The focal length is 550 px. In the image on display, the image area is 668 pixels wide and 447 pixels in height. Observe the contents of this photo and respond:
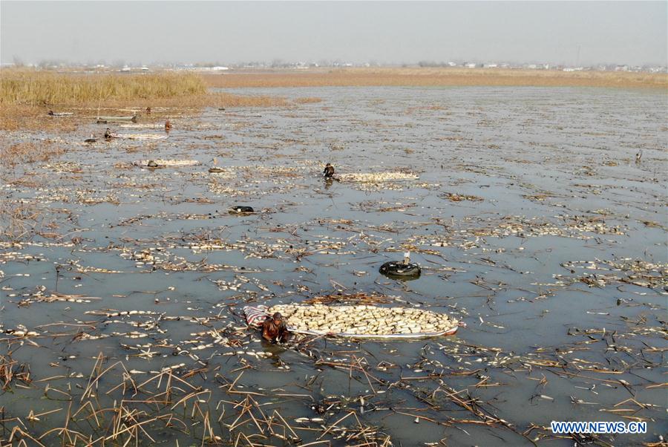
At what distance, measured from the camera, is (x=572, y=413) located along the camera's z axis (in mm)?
6262

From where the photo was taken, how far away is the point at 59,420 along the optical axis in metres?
5.82

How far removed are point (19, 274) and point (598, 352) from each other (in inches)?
363

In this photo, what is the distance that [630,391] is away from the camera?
6.70m

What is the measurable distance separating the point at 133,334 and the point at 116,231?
15.9 feet

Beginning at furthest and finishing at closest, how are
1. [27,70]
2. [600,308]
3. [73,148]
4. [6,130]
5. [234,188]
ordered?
[27,70] → [6,130] → [73,148] → [234,188] → [600,308]

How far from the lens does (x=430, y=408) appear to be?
6.22 meters

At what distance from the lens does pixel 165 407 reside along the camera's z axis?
240 inches

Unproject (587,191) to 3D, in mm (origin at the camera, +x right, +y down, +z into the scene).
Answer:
(7720, -961, 16891)

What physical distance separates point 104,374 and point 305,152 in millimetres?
17310

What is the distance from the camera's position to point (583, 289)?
31.7 ft

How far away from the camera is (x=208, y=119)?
116 ft

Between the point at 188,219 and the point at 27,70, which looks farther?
the point at 27,70

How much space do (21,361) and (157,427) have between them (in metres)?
2.37

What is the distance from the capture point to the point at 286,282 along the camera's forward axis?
375 inches

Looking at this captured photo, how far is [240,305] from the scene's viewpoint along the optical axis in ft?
28.2

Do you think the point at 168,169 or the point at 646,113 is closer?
the point at 168,169

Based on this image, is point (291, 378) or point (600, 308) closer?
point (291, 378)

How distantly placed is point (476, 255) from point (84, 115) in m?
29.8

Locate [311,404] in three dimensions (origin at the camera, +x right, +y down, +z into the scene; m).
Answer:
(-0.25, 2.03, 6.22)

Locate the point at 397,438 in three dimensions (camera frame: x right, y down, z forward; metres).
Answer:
(0.65, 2.21, 5.71)

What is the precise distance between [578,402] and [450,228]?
6.73 metres

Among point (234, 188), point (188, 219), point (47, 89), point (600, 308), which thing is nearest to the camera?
point (600, 308)
